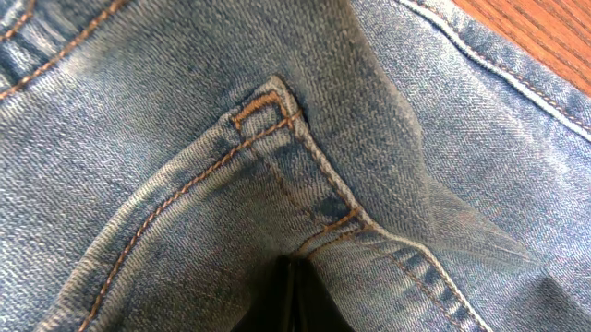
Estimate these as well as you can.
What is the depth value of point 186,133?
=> 3.3 in
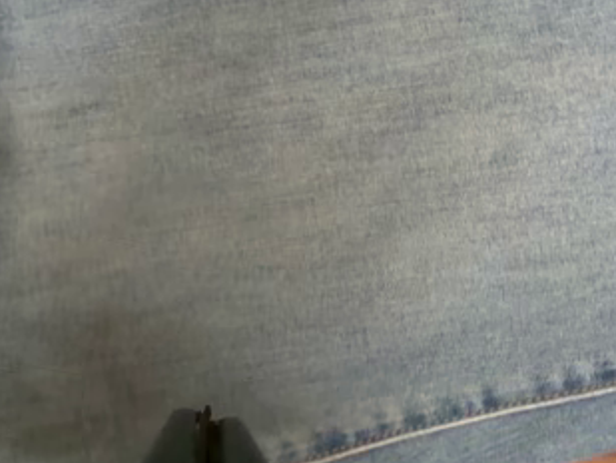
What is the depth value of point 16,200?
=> 8.2 in
